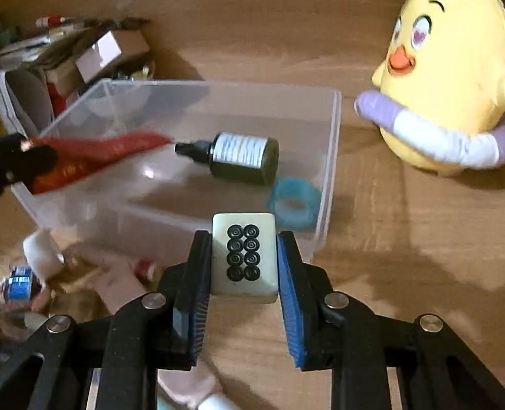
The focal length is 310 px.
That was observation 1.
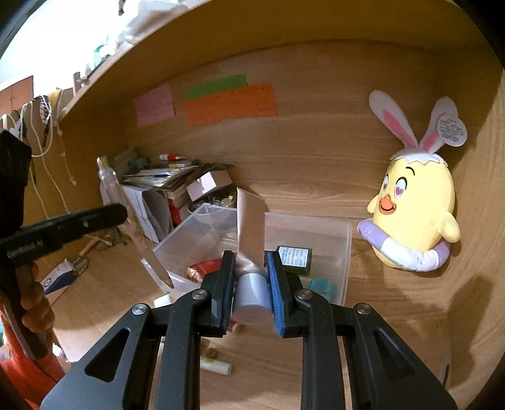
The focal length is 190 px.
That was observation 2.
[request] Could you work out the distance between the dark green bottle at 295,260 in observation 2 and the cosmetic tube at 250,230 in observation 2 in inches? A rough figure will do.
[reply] It's about 6 in.
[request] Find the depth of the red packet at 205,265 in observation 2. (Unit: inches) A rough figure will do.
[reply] The depth is 11 in.
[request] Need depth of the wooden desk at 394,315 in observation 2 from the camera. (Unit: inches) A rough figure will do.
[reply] The wooden desk at 394,315 in observation 2 sits about 7 in away.
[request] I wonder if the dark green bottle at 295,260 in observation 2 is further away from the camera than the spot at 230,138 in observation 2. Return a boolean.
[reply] false
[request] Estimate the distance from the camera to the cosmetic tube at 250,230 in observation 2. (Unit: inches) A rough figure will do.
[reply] Somewhere near 5 in.
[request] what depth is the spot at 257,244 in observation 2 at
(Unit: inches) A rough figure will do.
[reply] Estimated at 5 in.
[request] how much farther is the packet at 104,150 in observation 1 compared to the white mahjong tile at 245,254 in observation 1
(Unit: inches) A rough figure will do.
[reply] 3 in, approximately.
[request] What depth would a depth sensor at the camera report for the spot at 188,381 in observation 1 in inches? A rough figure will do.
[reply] About 6 in.
